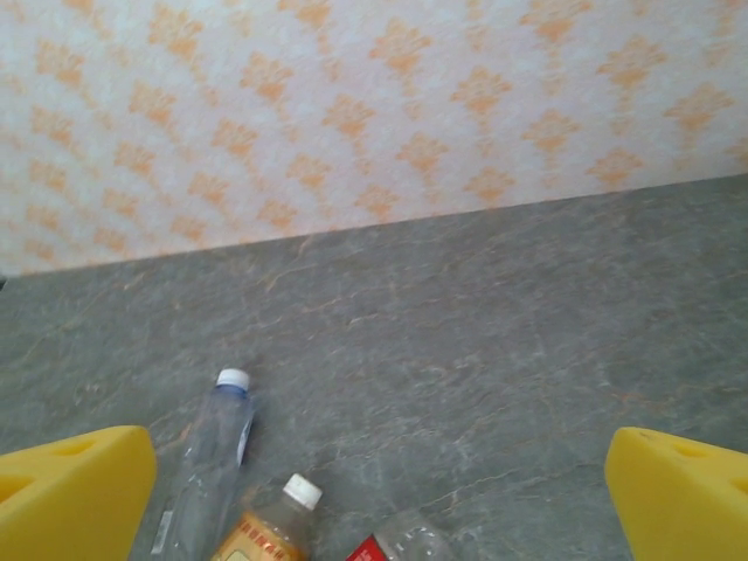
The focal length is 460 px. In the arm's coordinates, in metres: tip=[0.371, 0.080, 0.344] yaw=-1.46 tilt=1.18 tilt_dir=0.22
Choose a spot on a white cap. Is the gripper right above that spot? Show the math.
White cap: pixel (234, 379)
Going straight down, the gripper lands: below the picture
Error right in the picture ≈ -0.232 m
Error up in the picture ≈ 0.192 m
Picture right, in the arm's axes = (cos(yaw), sin(yaw)) = (cos(-1.46), sin(-1.46)) = (0.111, -0.994)
Picture up, in the arm's axes = (-sin(yaw), cos(yaw)) = (0.994, 0.111)
Move = error right × picture right + error up × picture up = -0.232 × (0.111, -0.994) + 0.192 × (0.994, 0.111) = (0.165, 0.252) m
New position = tip + move = (0.371, 0.080) + (0.165, 0.252) = (0.536, 0.332) m
Distance to move = √(0.165² + 0.252²) = 0.301 m
Lined up (within 0.02 m)? 0.301 ≥ 0.02, so no
